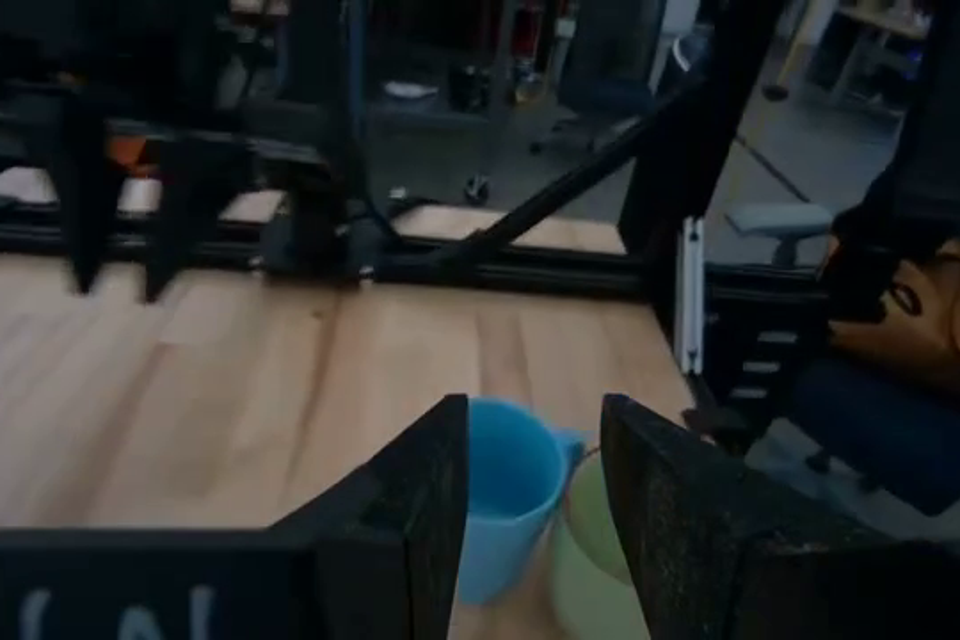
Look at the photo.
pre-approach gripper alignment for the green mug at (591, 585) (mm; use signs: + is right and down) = [+38, +160]
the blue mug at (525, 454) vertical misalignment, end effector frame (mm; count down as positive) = +140
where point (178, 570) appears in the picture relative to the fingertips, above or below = below
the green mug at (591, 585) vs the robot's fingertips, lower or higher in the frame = lower
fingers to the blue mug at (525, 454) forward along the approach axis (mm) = 210
